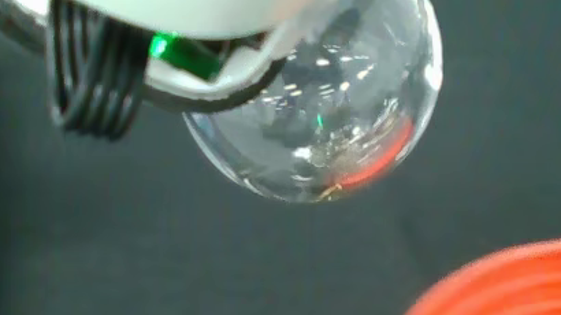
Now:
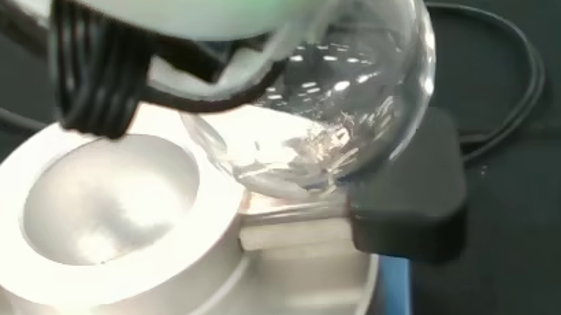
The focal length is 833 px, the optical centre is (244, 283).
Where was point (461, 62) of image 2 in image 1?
out of view
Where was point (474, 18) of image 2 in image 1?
out of view
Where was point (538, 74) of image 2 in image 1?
out of view
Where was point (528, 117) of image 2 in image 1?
out of view
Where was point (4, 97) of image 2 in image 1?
out of view
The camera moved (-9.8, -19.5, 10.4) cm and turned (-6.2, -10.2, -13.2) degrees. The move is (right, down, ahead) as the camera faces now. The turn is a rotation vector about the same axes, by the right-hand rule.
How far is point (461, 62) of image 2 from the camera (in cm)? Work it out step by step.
Match in image 1: out of view, so can't triangulate
Depth by eye ≈ 42.1 cm
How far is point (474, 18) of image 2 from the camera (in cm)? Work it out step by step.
Match in image 1: out of view, so can't triangulate
Depth by eye ≈ 43.9 cm
